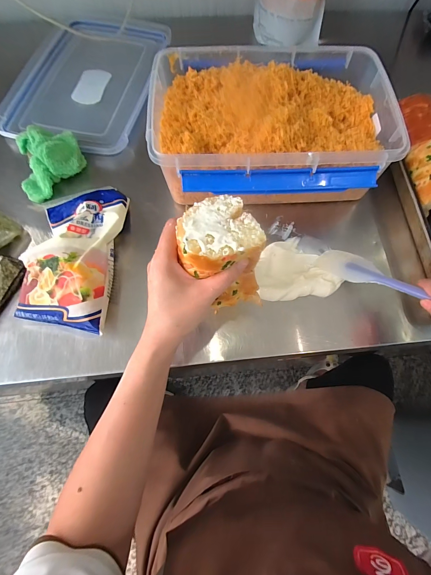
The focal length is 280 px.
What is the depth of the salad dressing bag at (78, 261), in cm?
39.3
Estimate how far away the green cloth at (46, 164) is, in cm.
45.6
